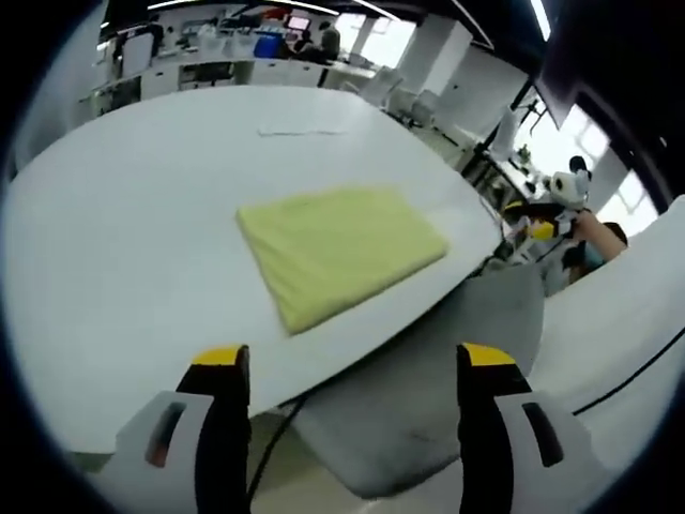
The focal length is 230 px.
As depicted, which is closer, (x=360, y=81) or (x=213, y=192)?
(x=213, y=192)

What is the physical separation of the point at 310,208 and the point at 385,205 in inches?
6.81

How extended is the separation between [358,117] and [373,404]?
0.987 meters

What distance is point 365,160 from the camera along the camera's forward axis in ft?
1.985

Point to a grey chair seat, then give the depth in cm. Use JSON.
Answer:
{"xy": [428, 375], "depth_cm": 29.3}

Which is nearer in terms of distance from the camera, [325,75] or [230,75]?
[230,75]

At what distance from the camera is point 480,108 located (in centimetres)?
343.3

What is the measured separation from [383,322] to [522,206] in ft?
1.239

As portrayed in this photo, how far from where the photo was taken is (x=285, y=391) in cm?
21.9

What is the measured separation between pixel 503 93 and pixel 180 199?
522.7 centimetres

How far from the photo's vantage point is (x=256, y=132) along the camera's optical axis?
1.723 ft

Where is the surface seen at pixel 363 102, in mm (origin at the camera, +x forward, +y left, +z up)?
(1084, -66, 853)

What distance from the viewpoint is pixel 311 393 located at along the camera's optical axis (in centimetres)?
23.2

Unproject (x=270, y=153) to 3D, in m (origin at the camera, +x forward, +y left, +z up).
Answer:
(0.480, 0.194, 0.236)

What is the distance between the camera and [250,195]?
0.380m

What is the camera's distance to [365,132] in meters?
0.754

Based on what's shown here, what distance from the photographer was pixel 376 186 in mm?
533

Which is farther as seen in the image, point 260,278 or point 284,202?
point 284,202
